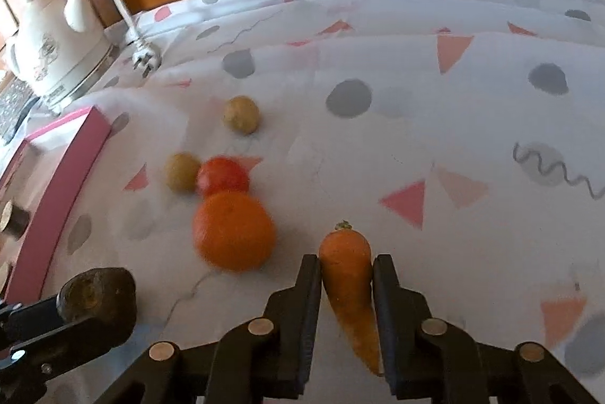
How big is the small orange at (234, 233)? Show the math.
Actual size ≈ 3.6 cm
Edge pixels: (234, 191), (234, 271)
Apparent size = 271 - 191 = 80 px
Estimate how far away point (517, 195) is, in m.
0.15
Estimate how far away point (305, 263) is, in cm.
11.1
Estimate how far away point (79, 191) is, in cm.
20.4
